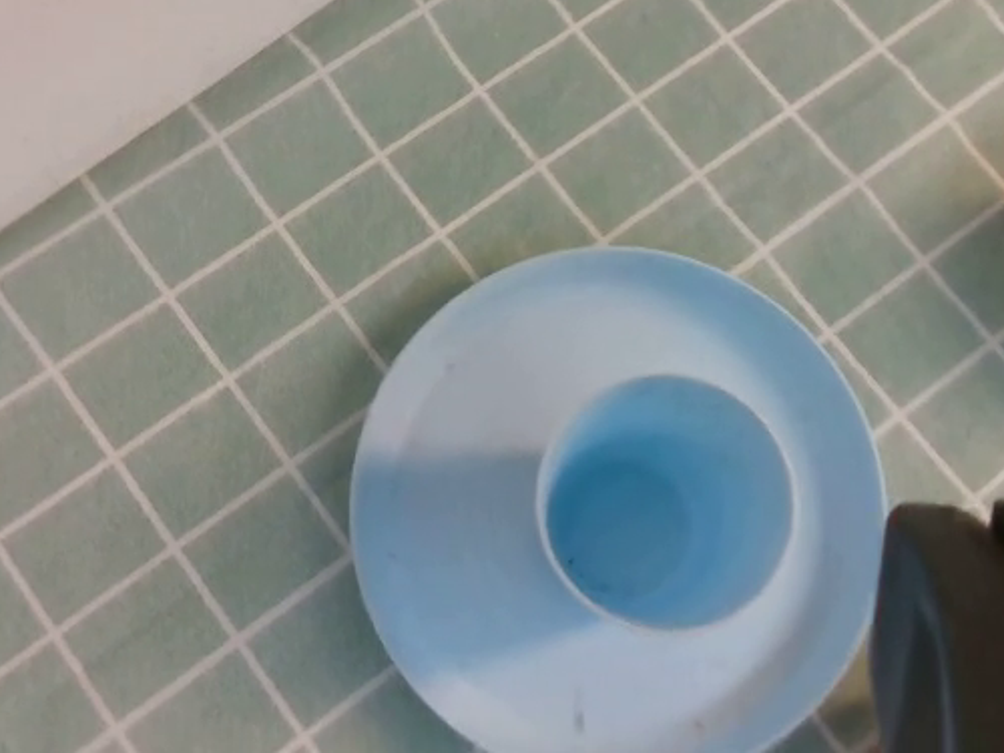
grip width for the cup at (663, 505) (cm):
9.3
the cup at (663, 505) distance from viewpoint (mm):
470
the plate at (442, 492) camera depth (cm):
47.5
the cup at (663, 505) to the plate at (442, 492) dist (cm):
8.5
